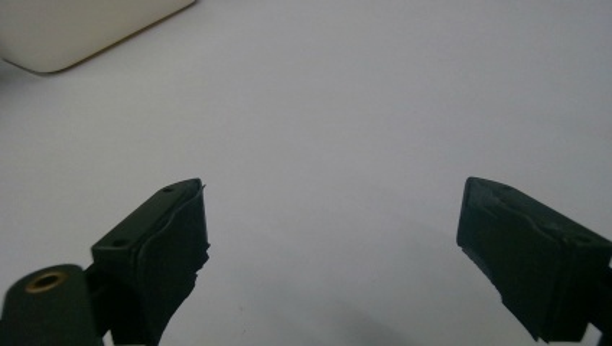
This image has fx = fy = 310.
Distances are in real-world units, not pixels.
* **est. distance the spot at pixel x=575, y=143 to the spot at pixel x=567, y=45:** 12.8 centimeters
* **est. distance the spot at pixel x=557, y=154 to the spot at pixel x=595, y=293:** 15.1 centimeters
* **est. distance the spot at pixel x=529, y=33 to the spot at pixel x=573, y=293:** 29.9 centimeters
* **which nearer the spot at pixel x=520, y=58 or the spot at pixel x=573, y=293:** The spot at pixel x=573, y=293
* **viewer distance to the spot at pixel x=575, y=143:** 18.5 centimeters
